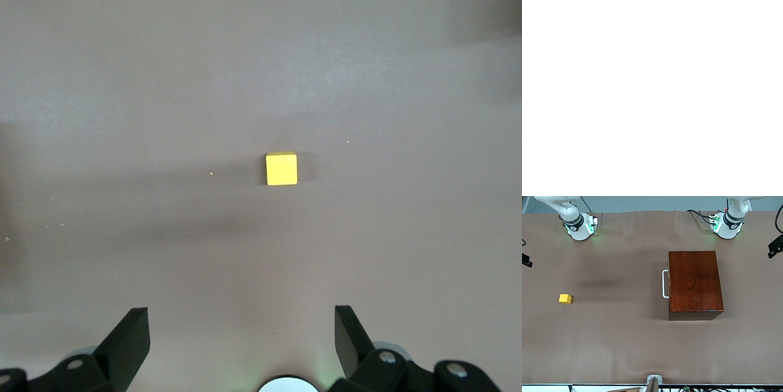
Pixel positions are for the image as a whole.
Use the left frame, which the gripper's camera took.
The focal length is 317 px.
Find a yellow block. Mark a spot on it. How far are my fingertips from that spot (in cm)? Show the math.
Where the fingertips would meet: pixel (241, 312), depth: about 16.4 cm
Yellow block: pixel (281, 169), depth: about 52.0 cm
Forward = object depth - fingertip depth = 52.0 - 16.4 = 35.6 cm
Right of the fingertips: about 4.2 cm
Down from the fingertips: about -10.5 cm
Total distance = sqrt(forward^2 + right^2 + down^2) = sqrt(35.6^2 + 4.2^2 + (-10.5)^2) = 37.4 cm
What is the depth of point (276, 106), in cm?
53.9
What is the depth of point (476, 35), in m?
0.495
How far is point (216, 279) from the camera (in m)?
0.627
